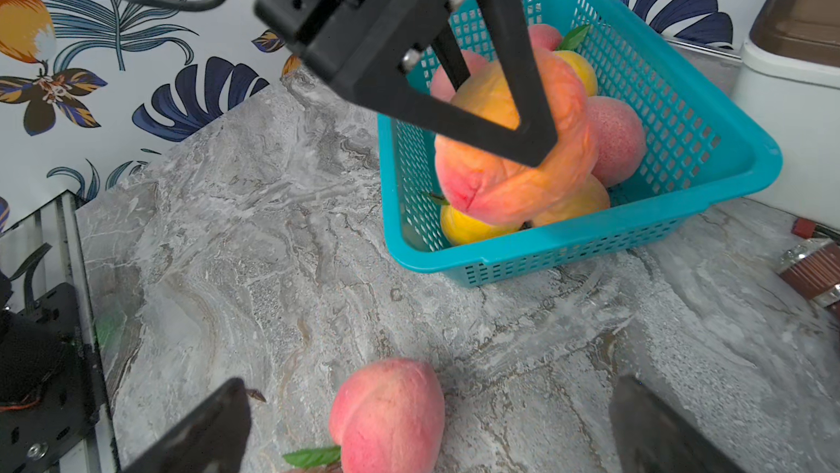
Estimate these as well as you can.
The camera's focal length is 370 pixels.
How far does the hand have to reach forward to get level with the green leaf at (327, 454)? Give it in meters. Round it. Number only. 0.08
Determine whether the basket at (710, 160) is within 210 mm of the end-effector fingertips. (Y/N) N
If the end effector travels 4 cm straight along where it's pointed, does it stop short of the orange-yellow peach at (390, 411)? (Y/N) Y
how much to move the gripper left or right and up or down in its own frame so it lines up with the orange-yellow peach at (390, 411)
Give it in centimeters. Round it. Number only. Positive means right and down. -3, 12
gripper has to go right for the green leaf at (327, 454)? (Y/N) N
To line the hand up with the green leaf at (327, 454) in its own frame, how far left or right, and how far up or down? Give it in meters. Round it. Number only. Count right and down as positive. -0.07, 0.16
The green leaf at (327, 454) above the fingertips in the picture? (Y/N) N
